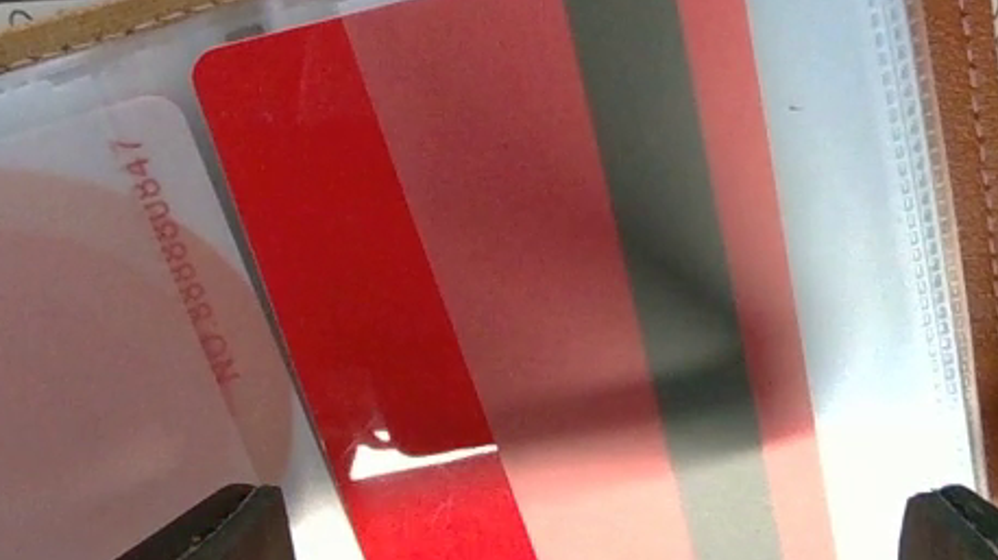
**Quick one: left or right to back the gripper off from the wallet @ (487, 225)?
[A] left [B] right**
B

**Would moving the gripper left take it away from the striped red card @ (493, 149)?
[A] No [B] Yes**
A

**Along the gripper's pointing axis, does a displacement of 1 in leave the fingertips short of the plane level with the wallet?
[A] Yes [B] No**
B

